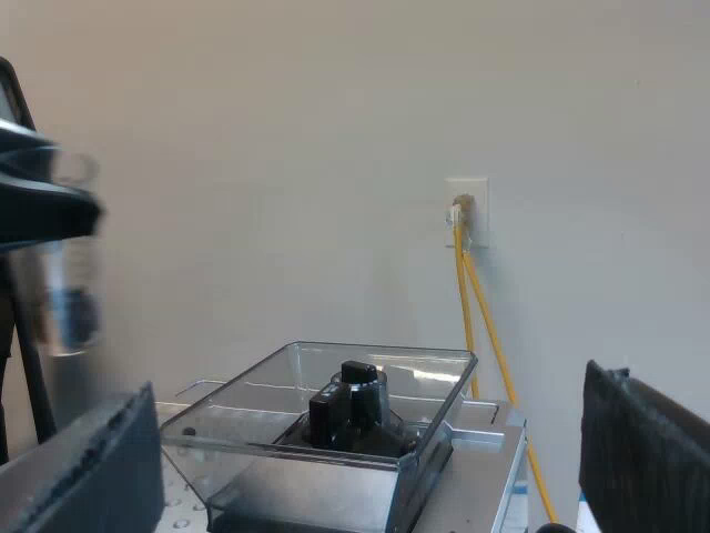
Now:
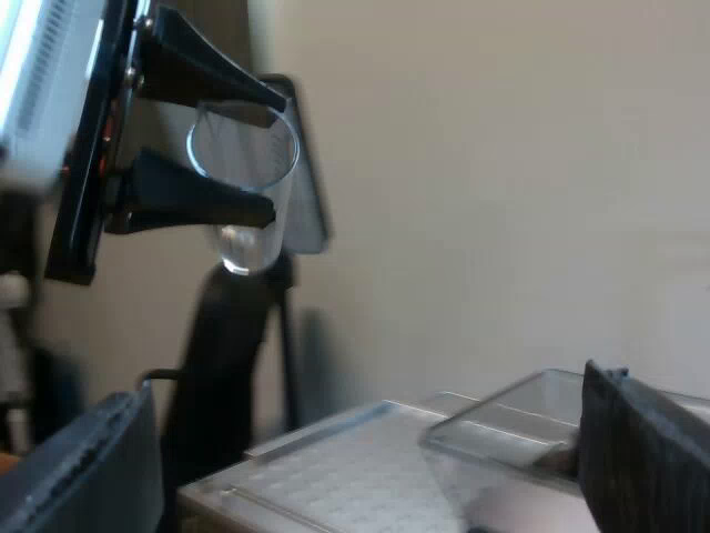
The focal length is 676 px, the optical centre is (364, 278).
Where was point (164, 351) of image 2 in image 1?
out of view
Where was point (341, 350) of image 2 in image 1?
[99, 353]
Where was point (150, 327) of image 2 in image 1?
out of view
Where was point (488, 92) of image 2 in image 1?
[222, 69]
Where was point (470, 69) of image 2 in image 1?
[200, 45]
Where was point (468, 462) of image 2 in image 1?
[214, 450]
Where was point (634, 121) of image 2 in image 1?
[362, 95]
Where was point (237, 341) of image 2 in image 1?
out of view
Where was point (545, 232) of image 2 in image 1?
[295, 207]
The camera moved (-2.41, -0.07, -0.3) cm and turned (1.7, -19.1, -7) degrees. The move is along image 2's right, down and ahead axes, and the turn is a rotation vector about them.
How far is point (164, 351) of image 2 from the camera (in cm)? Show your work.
Same point in image 1: out of view, so can't triangulate
Estimated depth ~ 204.0 cm
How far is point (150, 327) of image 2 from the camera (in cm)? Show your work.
Same point in image 1: out of view, so can't triangulate
Estimated depth ~ 207.1 cm
